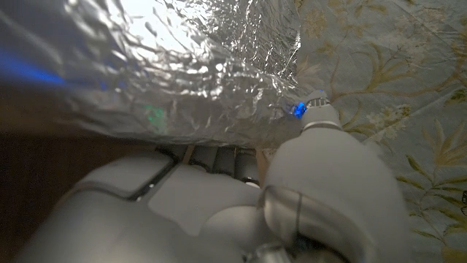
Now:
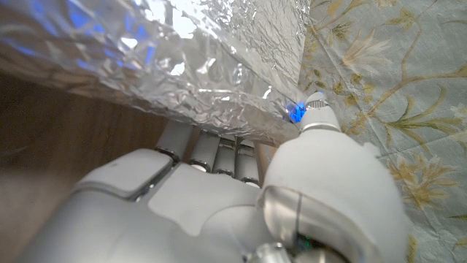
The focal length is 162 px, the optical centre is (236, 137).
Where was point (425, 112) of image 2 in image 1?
[351, 121]
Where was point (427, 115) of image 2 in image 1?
[353, 123]
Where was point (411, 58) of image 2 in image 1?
[336, 78]
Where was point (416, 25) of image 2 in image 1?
[335, 54]
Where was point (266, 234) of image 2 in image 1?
moved
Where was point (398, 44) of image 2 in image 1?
[326, 68]
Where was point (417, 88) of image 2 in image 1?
[343, 101]
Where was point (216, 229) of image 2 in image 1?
moved
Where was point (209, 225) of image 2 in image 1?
moved
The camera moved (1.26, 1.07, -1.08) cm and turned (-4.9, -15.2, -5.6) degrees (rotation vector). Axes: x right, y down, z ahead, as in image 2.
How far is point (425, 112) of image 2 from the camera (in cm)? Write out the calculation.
In image 1: (351, 121)
Lens distortion: small
With the camera's turn undone = (351, 121) rotated by (4.9, 15.2, 5.6) degrees = (437, 117)
Shift in x = 437 - 425 = 12 px
Pixels from centre = 437 - 236 = 201 px
Depth = (focal length * move right - pixels from centre * move ahead) / shift = (162 * 1.26 - 201 * (-1.08)) / 12 = (204.12 - (-217.08)) / 12 = 421.2 / 12 = 35.1 cm
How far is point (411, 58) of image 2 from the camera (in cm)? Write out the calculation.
In image 1: (336, 78)
Lens distortion: small, but non-square pixels can throw off triangulation
Depth: about 36.7 cm
